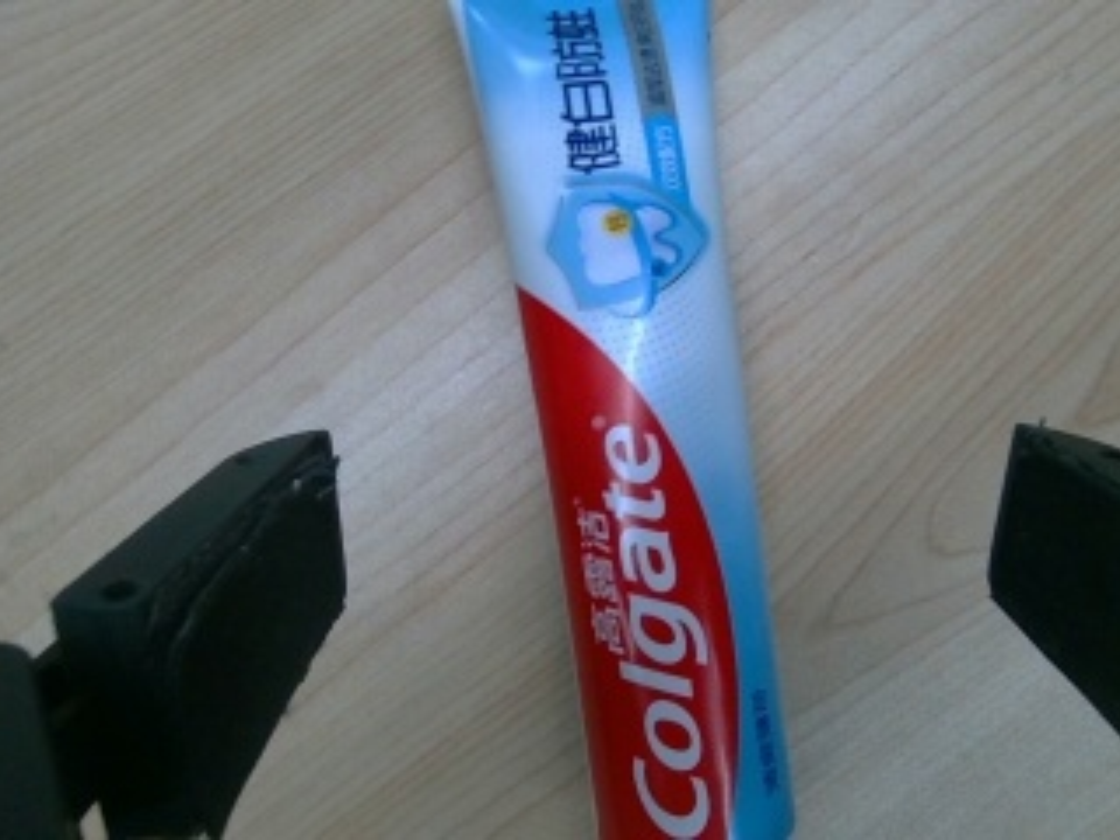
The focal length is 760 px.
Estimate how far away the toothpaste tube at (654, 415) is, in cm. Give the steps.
True span: about 3.9 cm
Edge pixels: (544, 427), (742, 406)
Span in pixels = sqrt((742 - 544)^2 + (427 - 406)^2) = 199 px
Depth = focal length * true span / span in pixels = 760 * 3.9 / 199 = 14.9 cm
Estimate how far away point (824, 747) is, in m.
0.164
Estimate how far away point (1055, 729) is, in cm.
16.3
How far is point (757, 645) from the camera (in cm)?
14.0
